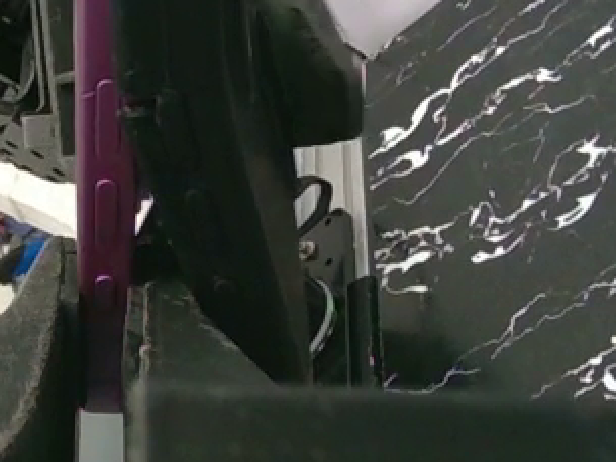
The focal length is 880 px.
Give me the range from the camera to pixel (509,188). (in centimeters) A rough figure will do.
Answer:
about 54 centimeters
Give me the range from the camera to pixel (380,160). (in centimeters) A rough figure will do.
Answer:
about 65 centimeters
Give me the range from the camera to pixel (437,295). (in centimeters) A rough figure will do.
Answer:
about 53 centimeters
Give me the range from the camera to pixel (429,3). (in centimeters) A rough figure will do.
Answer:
about 73 centimeters
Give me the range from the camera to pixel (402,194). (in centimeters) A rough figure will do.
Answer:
about 61 centimeters
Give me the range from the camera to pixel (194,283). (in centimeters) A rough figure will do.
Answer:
about 13 centimeters
